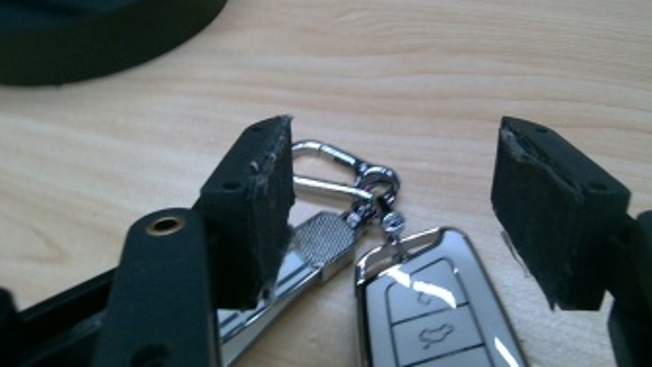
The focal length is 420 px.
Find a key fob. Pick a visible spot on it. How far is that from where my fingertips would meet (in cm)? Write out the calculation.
Where the fingertips would meet: at (393, 158), depth ~ 11.2 cm
Key fob: at (433, 323), depth ~ 10.5 cm
Forward = object depth - fingertip depth = 10.5 - 11.2 = -0.7 cm
Right of the fingertips ~ 1.0 cm
Down from the fingertips ~ 4.1 cm
Total distance = sqrt(forward**2 + right**2 + down**2) = sqrt((-0.7)**2 + 1.0**2 + 4.1**2) = 4.3 cm
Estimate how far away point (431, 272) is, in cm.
11.4
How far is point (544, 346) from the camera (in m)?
0.116
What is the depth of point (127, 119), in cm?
17.5
